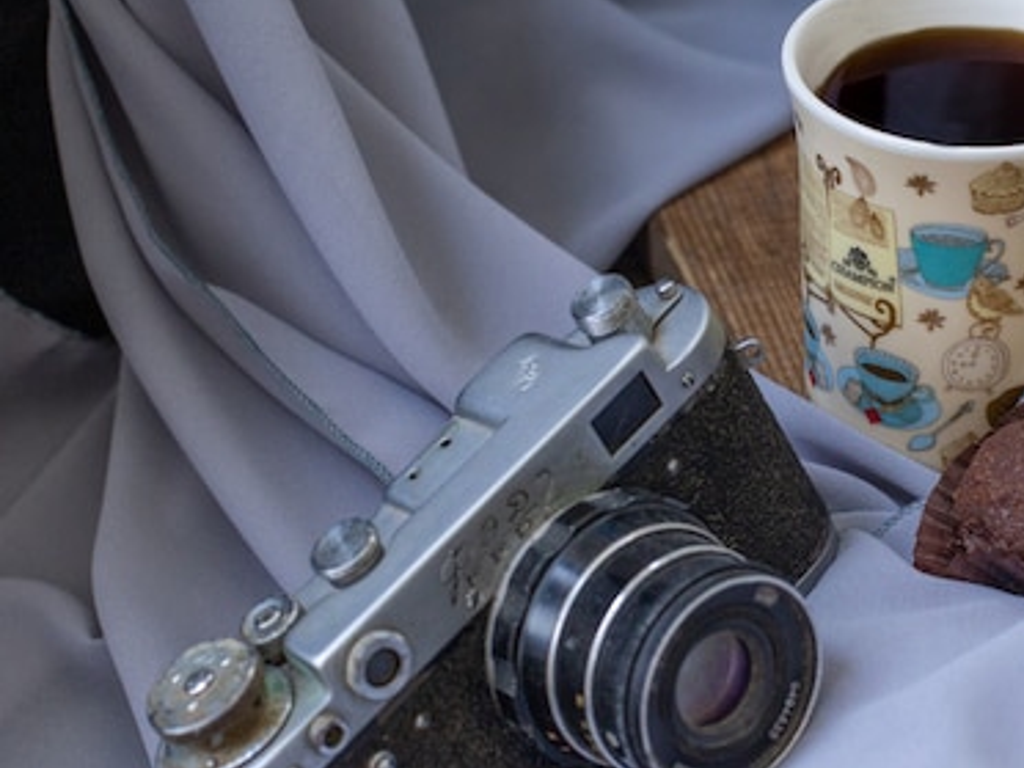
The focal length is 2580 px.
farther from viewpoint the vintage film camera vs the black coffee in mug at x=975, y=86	The black coffee in mug.
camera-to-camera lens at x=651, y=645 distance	46 cm.
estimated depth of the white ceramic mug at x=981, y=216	52 cm.
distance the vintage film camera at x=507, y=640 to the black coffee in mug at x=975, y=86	16 cm.
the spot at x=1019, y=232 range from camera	52 cm.
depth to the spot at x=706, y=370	49 cm.
